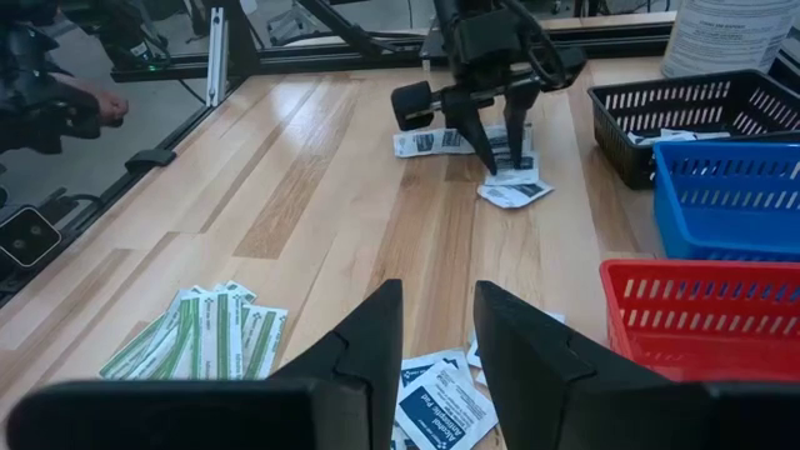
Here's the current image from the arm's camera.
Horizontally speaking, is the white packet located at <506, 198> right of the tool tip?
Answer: Yes.
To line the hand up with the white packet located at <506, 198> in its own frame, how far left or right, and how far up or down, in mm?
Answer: 86 mm to the right / 51 mm down.
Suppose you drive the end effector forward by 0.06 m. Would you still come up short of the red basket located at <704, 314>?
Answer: Yes.
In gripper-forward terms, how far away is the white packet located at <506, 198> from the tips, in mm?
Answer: 258 mm.
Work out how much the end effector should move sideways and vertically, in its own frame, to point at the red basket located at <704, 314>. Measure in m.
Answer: 0.168 m to the right / 0.077 m down.
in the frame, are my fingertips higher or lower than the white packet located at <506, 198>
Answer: Lower.
